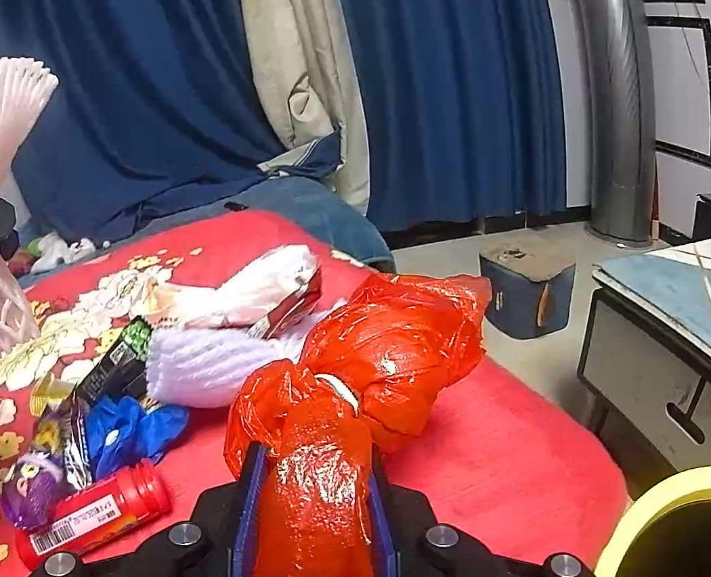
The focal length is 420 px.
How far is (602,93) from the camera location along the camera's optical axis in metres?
1.742

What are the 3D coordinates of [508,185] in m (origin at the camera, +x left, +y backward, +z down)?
(-0.801, -2.039, -0.560)

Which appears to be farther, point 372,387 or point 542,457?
point 542,457

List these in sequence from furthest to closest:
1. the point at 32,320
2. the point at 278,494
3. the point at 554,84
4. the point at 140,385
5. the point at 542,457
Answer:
1. the point at 554,84
2. the point at 140,385
3. the point at 542,457
4. the point at 32,320
5. the point at 278,494

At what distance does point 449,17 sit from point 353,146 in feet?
2.708

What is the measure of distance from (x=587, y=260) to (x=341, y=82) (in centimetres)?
136.8

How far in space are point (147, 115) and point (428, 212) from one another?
4.499 feet

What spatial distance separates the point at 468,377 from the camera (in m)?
0.263

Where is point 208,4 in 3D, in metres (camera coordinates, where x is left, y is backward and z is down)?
(0.557, -1.366, -1.227)

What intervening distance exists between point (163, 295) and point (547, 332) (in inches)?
49.20

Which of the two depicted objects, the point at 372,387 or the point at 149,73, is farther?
the point at 149,73

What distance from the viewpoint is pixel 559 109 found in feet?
6.128

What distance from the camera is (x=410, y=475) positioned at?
0.639 ft

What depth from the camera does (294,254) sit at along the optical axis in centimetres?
34.4

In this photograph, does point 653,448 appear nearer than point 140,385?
No

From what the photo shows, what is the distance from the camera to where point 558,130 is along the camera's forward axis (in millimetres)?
1918

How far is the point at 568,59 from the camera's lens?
1841 millimetres

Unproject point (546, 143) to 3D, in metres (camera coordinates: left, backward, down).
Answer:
(-1.004, -1.936, -0.792)

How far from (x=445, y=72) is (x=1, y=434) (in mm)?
2013

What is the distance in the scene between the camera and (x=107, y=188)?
1.418 m

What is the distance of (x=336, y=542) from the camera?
0.288 ft

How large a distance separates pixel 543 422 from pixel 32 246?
1.882 meters

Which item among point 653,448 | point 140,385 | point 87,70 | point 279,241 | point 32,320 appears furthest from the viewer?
point 87,70
